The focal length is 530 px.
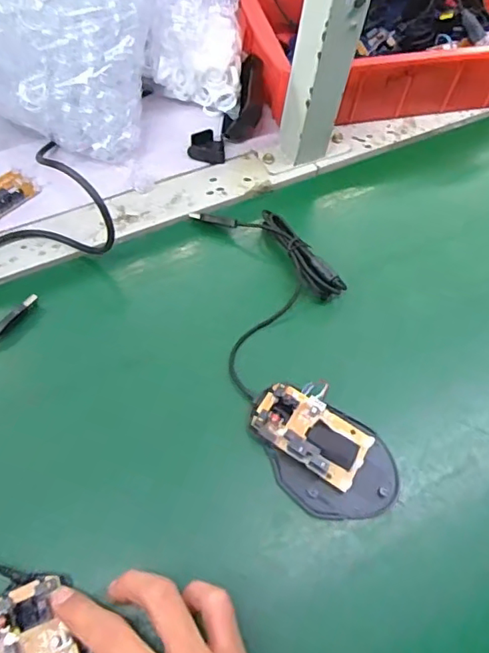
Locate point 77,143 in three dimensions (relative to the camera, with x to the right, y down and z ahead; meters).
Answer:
(-0.167, -0.182, 0.502)

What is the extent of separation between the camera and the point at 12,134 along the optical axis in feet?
1.75

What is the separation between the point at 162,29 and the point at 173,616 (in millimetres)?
515

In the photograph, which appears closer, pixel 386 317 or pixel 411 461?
pixel 411 461

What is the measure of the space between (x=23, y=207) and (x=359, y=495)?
1.284 feet

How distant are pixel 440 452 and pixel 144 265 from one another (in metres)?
0.28

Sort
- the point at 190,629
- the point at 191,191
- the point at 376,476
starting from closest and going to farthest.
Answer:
the point at 190,629
the point at 376,476
the point at 191,191

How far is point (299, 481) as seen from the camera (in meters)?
0.40

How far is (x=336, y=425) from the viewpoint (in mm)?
408

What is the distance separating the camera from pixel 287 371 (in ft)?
1.43

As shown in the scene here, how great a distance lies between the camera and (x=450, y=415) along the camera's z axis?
42.9cm

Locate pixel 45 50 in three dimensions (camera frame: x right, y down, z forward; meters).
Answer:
(-0.174, -0.242, 0.429)

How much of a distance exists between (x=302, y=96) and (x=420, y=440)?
30.8cm

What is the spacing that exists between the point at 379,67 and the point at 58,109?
32.5cm

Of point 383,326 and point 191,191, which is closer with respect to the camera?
point 383,326

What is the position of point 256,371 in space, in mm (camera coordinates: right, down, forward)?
(8, 34, 432)

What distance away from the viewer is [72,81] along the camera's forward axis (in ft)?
1.48

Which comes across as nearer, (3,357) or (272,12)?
(3,357)

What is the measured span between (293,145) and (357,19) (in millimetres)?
136

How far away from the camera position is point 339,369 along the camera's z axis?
443 millimetres

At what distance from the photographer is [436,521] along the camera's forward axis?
0.39 metres

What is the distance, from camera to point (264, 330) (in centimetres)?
44.9

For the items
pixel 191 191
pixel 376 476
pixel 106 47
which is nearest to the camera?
pixel 376 476
